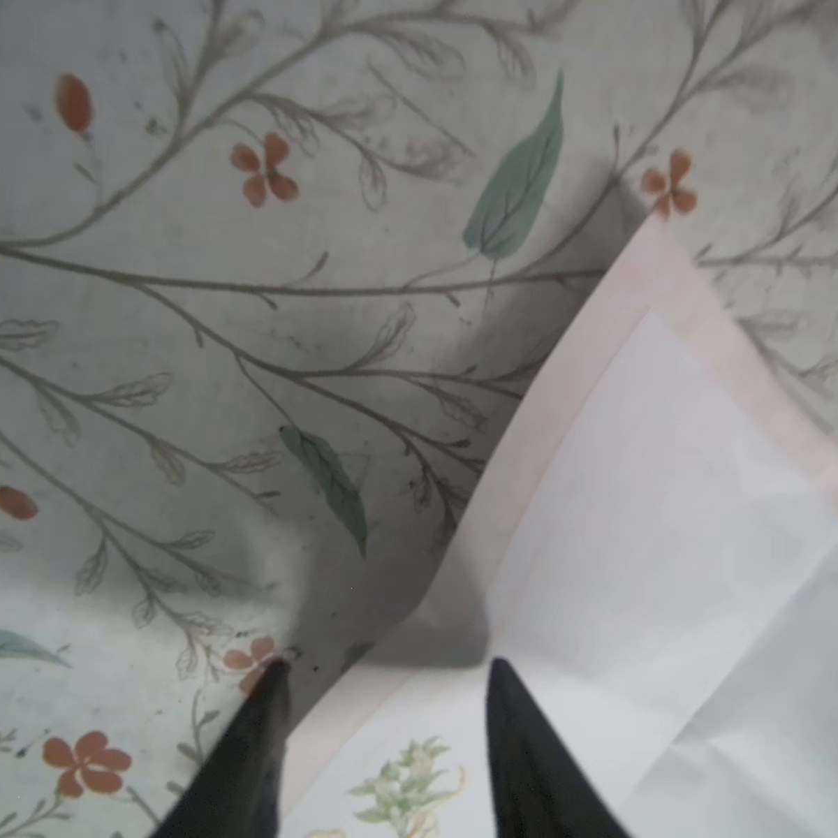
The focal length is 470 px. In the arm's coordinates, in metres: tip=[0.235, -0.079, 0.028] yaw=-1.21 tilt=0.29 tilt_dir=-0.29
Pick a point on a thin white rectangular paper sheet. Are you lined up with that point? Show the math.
Thin white rectangular paper sheet: at (759, 682)
Going straight down, the gripper lands at: (363, 615)
Offset right in the picture ≈ 0.108 m
Offset up in the picture ≈ -0.025 m
Picture right, in the arm's axes = (cos(yaw), sin(yaw)) = (cos(-1.21), sin(-1.21)) = (0.353, -0.936)
Picture up, in the arm's axes = (-sin(yaw), cos(yaw)) = (0.936, 0.353)
Move = offset right × picture right + offset up × picture up = 0.108 × (0.353, -0.936) + (-0.025) × (0.936, 0.353) = (0.015, -0.110) m
Goal = tip + move = (0.235, -0.079) + (0.015, -0.110) = (0.250, -0.189) m
Length of the move = √(0.015² + (-0.110)²) = 0.111 m
Lined up (within 0.02 m)? 0.111 ≥ 0.02, so no
